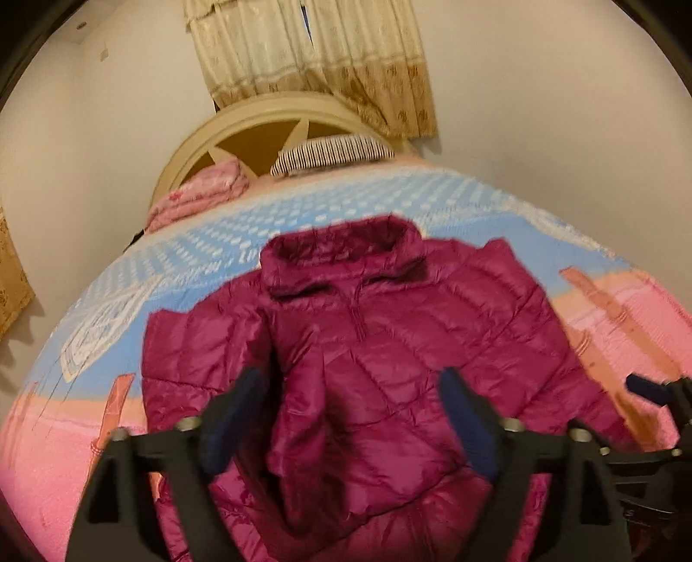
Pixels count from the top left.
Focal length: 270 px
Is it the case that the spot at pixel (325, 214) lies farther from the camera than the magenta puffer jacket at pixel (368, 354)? Yes
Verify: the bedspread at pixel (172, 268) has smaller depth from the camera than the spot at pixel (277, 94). Yes
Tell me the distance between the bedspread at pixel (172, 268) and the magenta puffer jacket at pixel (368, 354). 0.575 metres
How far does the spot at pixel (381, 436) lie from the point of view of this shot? 0.175 metres
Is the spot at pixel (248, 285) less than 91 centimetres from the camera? Yes
